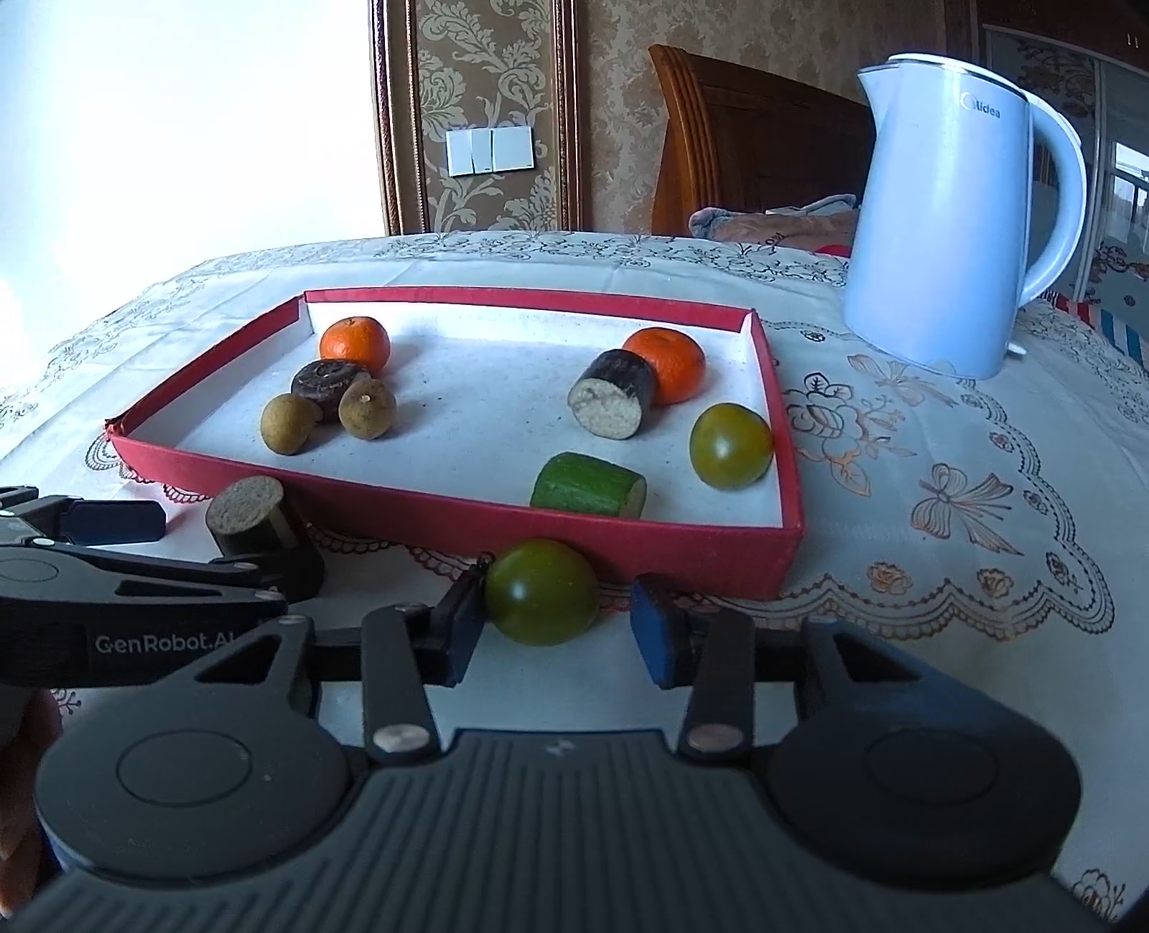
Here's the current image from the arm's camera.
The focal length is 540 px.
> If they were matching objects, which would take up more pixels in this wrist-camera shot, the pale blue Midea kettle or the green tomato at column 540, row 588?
the green tomato
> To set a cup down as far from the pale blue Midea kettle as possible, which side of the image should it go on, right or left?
left
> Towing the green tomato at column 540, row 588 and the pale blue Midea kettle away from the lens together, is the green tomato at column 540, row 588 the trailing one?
yes
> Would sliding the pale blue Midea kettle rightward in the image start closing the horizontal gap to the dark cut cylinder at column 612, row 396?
no
